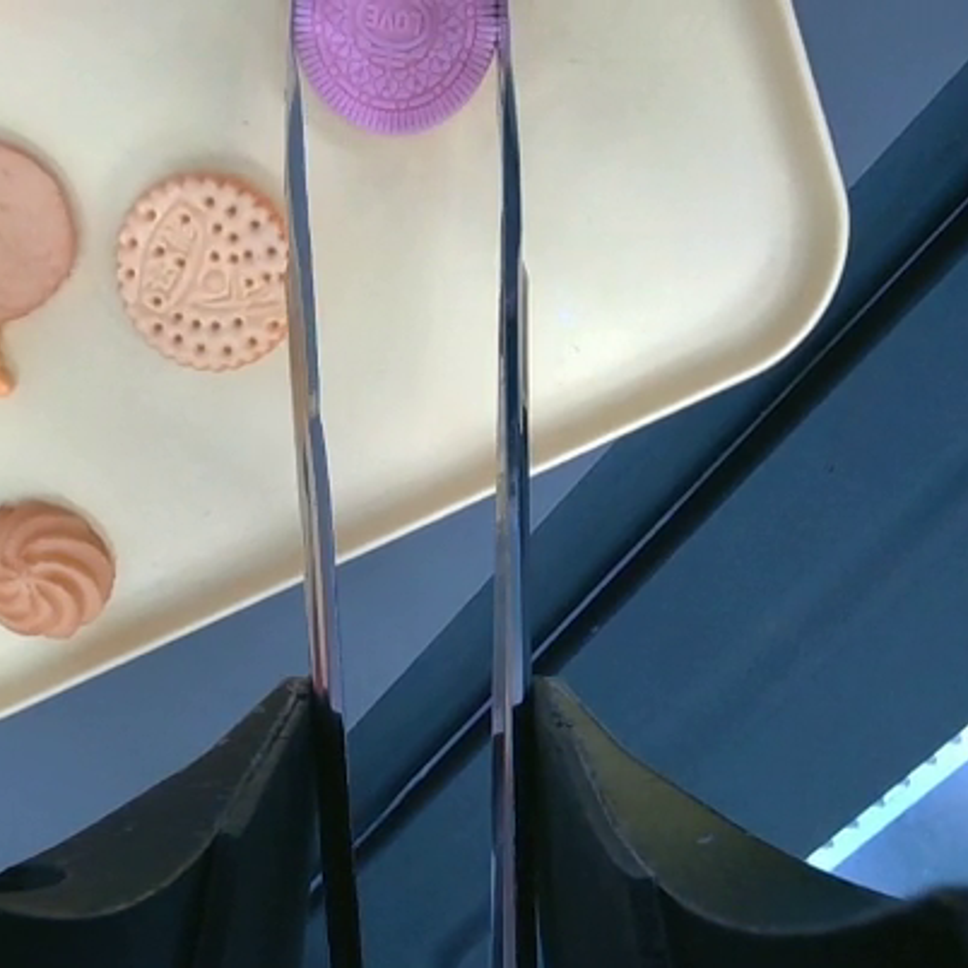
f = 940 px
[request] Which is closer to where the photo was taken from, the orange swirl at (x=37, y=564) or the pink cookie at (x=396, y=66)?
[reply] The pink cookie.
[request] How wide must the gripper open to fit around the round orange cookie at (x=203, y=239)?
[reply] 1.7 inches.
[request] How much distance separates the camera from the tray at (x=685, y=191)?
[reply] 9.3 inches.
